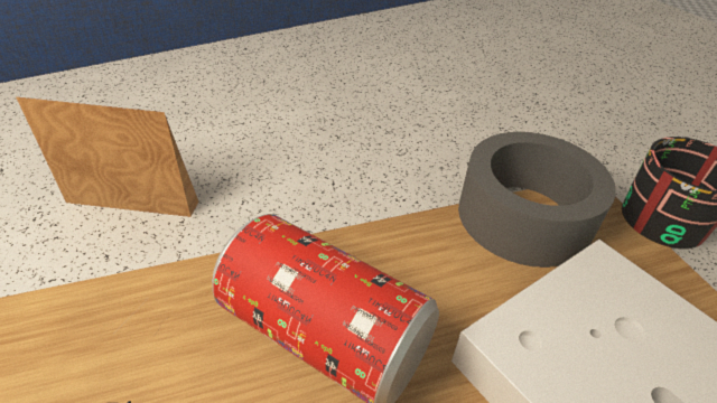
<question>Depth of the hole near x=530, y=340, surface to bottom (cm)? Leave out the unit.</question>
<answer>0.5</answer>
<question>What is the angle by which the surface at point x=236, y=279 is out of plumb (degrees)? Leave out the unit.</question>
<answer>37</answer>
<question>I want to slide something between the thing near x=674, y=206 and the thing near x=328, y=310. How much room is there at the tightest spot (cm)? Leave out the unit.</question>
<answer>20.9</answer>
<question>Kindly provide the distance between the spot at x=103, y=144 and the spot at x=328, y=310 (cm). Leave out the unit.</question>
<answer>21.4</answer>
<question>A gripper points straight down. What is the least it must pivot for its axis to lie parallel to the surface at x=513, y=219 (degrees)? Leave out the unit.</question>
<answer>0</answer>
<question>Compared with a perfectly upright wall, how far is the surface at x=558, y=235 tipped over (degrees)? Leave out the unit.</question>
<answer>0</answer>
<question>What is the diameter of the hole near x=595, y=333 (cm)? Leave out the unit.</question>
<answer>0.6</answer>
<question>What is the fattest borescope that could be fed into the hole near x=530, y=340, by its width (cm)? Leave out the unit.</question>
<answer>1.3</answer>
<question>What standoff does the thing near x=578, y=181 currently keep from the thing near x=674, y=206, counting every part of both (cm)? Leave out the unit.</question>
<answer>3.0</answer>
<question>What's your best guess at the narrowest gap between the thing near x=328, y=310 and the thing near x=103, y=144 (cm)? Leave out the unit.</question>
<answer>8.9</answer>
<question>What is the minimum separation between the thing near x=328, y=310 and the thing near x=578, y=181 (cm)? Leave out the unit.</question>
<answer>9.8</answer>
